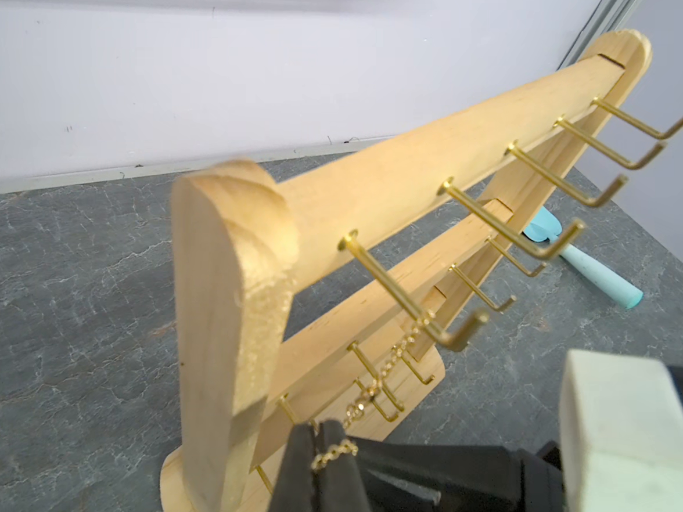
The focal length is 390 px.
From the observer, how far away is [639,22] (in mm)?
638

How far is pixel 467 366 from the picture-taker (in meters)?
0.405

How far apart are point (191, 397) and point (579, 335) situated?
471 mm

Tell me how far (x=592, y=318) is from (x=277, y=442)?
0.426 meters

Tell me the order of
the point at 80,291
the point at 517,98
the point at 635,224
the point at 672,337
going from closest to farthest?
the point at 517,98 < the point at 80,291 < the point at 672,337 < the point at 635,224

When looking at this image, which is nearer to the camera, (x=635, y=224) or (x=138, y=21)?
(x=138, y=21)

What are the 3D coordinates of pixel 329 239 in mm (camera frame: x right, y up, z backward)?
(-3, 4, -86)

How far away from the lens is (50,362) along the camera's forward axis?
11.72 inches

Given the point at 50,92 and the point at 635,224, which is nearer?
the point at 50,92

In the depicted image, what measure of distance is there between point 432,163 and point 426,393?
0.991 ft

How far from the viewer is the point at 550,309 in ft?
1.587

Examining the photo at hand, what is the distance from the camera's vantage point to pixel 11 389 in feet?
0.918

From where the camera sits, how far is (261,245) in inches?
2.53

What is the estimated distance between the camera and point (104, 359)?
1.020 ft

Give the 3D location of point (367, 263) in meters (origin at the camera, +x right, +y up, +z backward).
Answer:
(0.006, -0.001, -0.091)

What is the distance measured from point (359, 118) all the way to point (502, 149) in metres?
0.481

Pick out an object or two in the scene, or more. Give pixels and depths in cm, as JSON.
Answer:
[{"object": "top bar", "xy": [408, 169], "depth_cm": 10.1}]

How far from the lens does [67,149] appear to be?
40.8 cm
